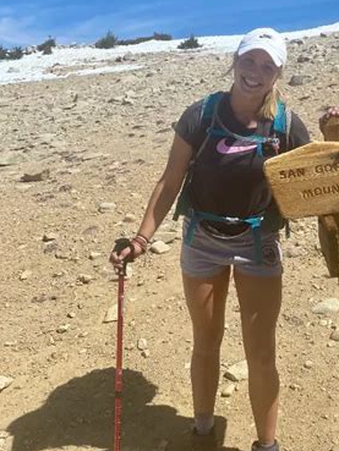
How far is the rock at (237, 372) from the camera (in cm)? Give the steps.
Opposite edges: (223, 373), (247, 372)
Real span: about 17.8 cm
Span in pixels = sqrt((247 - 223)^2 + (373 - 372)^2) = 24 px
Focal length: about 600 px
Distance = focal length * real span / span in pixels = 600 * 17.8 / 24 = 445.0 cm
